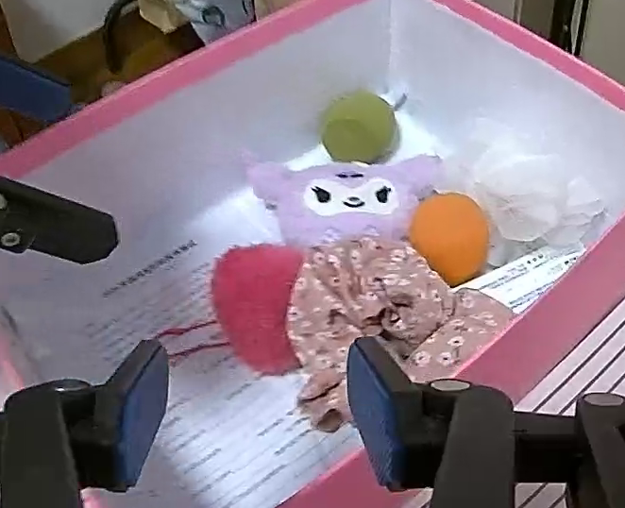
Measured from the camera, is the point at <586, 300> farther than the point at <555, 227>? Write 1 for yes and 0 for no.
0

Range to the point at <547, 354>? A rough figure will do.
0.30 metres

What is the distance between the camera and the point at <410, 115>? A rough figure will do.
0.45 metres

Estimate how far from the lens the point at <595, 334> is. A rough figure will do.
0.35 metres

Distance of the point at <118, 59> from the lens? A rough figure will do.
1.58 metres

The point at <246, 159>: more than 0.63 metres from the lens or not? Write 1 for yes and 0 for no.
0

